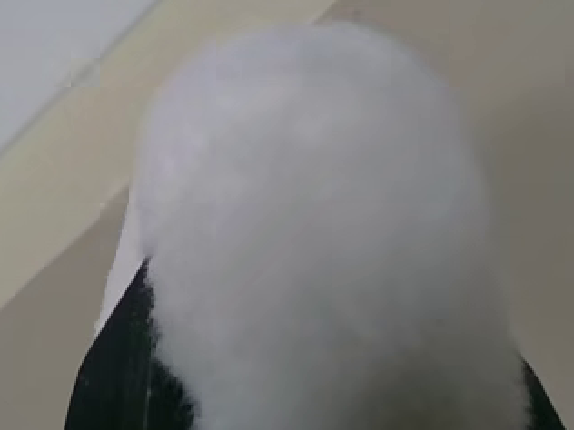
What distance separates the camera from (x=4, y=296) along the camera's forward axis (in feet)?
1.383

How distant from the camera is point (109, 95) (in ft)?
1.624

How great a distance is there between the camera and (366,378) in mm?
77

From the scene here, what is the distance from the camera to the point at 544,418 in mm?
77

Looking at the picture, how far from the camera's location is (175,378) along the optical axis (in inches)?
2.75

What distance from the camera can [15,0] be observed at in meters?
0.495

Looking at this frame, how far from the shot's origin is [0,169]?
1.799 feet

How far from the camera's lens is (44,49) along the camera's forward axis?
20.47 inches

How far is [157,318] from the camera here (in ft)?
0.234
